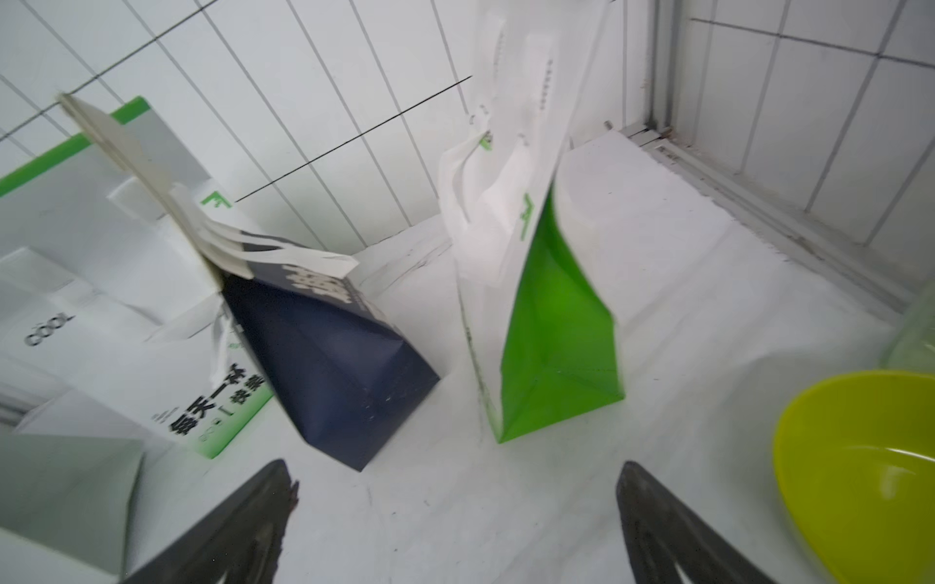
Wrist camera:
### Distance, please: fingertips to the navy bag at column 348, row 378. I need it in centimetres.
15.9

